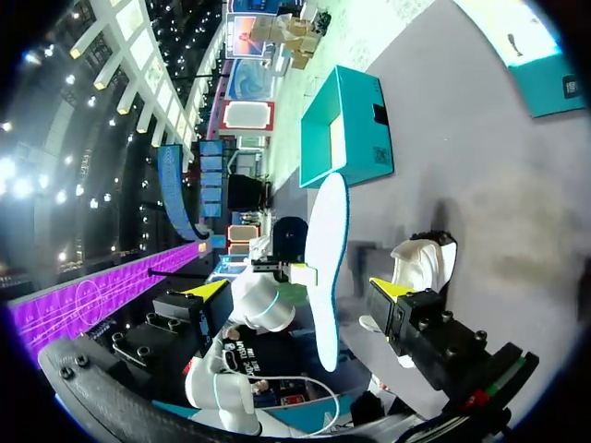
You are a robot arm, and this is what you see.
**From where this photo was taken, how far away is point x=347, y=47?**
75 inches

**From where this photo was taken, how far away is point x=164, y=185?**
243 inches

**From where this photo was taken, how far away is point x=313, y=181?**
24 inches

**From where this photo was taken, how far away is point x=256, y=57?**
221 inches

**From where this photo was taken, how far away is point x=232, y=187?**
264 inches

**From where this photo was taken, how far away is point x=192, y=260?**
282 inches

